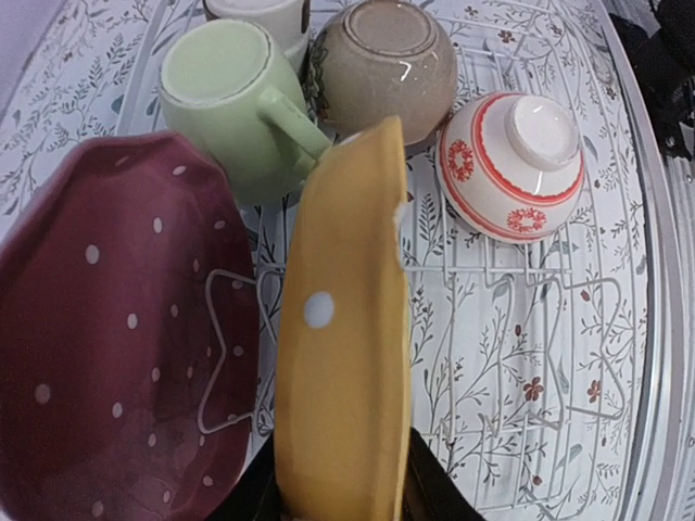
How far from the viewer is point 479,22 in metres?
0.31

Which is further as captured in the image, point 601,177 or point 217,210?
point 601,177

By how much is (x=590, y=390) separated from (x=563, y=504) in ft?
0.33

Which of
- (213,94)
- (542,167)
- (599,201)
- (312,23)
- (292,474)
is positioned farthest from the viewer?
(312,23)

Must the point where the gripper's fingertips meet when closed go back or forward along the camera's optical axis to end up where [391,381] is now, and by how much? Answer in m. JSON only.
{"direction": "back", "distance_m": 0.032}

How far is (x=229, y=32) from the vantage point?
0.493 ft

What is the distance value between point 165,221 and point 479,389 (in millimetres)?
227

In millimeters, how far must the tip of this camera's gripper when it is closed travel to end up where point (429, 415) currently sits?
168

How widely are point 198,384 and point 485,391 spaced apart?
19.3cm

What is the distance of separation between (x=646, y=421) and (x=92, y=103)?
604 mm

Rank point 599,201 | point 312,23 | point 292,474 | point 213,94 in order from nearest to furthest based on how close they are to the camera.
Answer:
1. point 292,474
2. point 213,94
3. point 599,201
4. point 312,23

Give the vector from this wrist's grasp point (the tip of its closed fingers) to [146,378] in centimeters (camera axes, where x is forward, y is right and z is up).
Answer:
(3.9, -8.2, 0.1)

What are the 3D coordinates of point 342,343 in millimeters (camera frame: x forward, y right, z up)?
(68, 0, -17)

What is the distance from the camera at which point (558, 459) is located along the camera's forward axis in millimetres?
229

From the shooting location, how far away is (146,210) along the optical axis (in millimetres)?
135

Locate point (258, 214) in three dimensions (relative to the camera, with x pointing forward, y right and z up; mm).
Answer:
(265, -62, 30)

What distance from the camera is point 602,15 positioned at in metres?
0.32

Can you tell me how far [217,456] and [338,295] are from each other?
0.546 feet

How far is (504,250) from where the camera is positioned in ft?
0.86

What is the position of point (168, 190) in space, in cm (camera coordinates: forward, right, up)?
(15.0, -7.8, 2.9)

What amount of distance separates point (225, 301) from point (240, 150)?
3.34 inches

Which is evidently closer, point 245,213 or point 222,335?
point 222,335

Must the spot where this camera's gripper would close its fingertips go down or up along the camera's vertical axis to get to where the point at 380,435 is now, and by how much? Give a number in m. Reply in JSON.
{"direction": "up", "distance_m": 0.020}

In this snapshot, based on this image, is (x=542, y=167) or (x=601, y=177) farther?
(x=601, y=177)

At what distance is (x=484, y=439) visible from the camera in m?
0.23

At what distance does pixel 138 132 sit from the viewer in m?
0.28

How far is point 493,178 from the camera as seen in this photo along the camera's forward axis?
0.20 m
